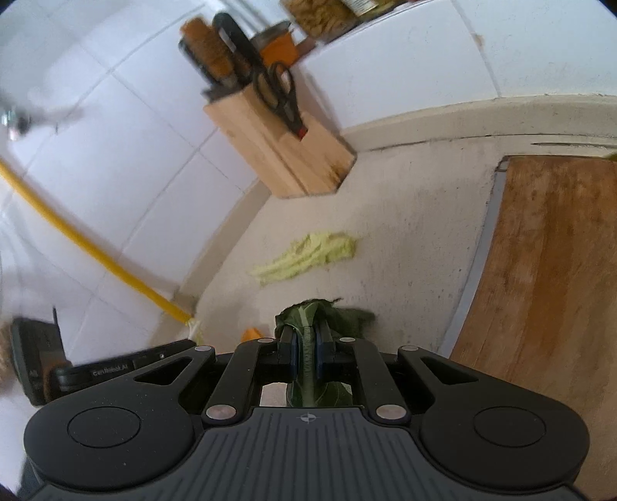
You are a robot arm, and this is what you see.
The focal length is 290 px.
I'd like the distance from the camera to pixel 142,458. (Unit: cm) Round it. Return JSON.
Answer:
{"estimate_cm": 4}
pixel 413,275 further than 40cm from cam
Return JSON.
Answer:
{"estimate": false}
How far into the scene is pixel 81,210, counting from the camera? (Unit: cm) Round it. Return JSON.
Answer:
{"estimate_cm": 38}
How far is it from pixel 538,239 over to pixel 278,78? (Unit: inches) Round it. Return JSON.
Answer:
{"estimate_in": 13}
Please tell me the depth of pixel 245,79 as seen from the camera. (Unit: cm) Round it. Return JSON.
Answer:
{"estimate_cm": 30}
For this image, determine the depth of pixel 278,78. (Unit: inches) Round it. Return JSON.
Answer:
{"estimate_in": 13}
